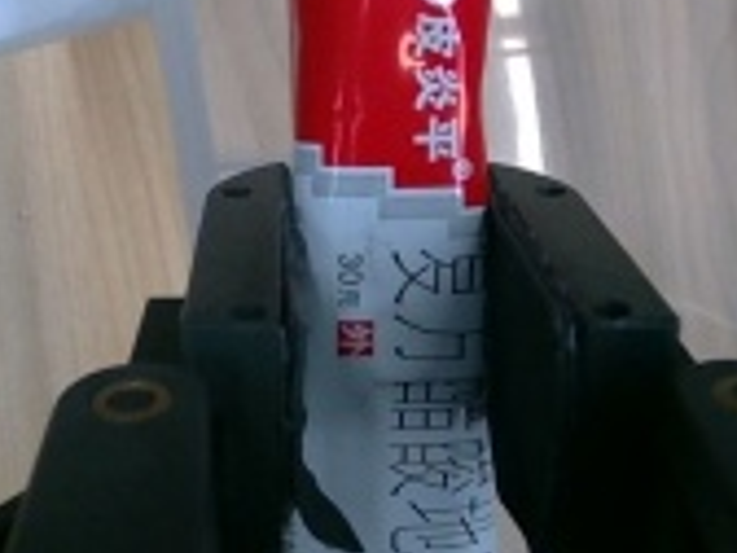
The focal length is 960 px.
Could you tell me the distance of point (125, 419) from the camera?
68 mm

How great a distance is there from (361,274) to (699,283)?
0.650ft

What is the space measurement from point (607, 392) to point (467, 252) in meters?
0.024

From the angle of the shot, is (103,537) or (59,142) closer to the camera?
(103,537)

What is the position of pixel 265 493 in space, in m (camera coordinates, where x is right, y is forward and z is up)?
(-0.008, 0.078, -0.017)

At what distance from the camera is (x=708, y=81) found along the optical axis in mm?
263

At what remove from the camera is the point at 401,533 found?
9.7 centimetres

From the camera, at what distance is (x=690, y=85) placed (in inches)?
10.29

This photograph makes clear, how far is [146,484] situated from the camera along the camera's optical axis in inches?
2.44

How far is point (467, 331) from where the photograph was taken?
96 mm

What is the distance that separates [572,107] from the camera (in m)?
0.255

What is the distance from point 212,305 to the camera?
77mm

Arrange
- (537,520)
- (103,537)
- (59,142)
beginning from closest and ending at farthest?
(103,537), (537,520), (59,142)

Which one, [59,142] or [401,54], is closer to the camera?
[401,54]

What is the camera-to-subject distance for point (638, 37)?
25.6cm

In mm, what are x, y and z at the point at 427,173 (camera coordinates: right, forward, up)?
(6, 93, 10)

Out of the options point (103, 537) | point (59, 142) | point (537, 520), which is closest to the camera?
point (103, 537)

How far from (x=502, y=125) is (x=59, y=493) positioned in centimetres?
20.5

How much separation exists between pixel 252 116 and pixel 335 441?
0.153 m

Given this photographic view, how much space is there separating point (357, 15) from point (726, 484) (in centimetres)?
5.2

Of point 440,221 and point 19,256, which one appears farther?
point 19,256

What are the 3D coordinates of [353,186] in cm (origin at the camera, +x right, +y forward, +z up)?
(-0.2, 9.3, 0.9)

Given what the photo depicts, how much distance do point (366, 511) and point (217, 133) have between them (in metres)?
0.155
